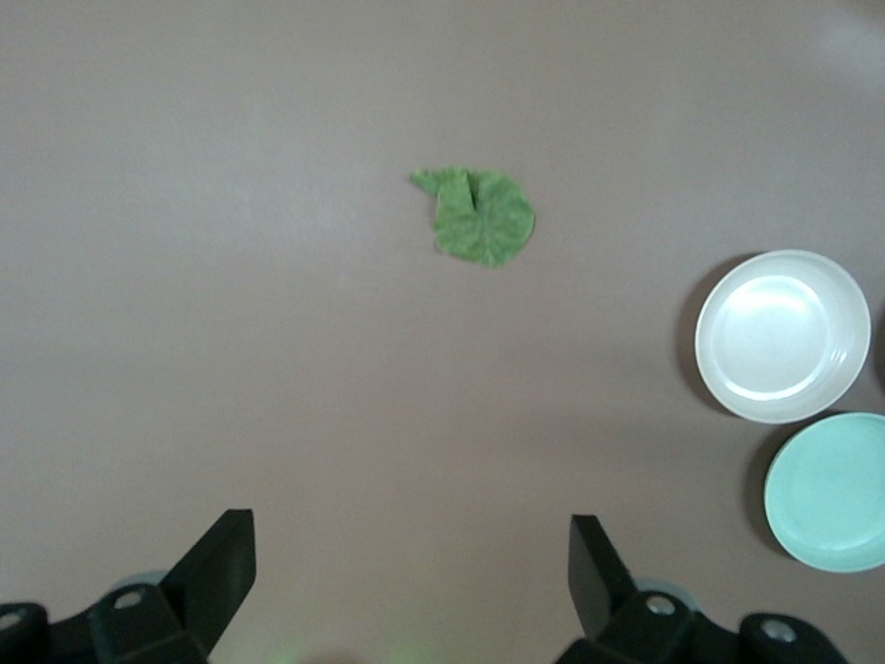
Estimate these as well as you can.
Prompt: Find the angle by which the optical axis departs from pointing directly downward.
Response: Around 7°.

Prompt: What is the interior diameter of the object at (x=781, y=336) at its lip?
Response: Around 18.3 centimetres.

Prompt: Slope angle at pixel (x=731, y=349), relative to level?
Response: Around 1°.

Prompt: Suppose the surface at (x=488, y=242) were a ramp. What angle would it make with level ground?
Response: Around 6°.

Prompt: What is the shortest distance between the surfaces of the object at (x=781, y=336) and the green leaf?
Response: Around 21.5 centimetres.

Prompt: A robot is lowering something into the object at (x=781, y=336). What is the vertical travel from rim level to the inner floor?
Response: Around 1.2 centimetres.

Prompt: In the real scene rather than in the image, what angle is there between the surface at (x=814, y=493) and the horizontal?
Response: Around 1°.

